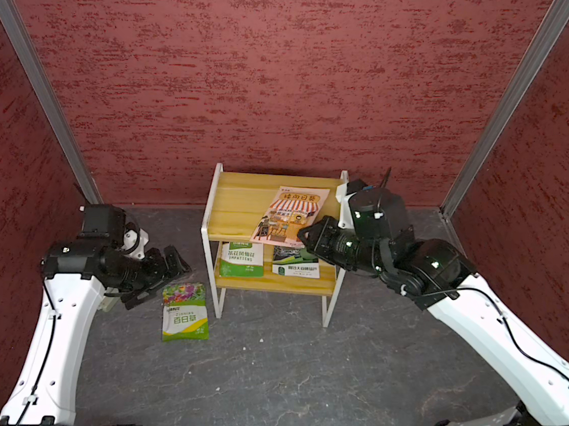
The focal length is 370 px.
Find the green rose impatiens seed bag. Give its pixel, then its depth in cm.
(238, 259), 89.2 cm
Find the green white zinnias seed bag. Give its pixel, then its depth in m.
(186, 312), 0.973 m
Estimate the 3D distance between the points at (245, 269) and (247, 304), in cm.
16.4
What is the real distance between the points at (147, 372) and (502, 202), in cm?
104.2
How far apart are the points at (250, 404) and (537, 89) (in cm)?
101.7
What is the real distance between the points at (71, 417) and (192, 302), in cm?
58.2
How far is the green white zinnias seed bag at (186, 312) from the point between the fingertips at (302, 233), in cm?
44.6
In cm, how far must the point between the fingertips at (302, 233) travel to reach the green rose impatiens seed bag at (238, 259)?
25.1
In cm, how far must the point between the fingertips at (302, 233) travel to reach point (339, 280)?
16.8
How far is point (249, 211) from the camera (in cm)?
76.5
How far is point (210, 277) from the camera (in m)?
0.823
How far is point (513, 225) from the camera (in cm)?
96.2
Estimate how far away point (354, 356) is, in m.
0.913
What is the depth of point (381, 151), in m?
1.100
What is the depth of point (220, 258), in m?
0.893
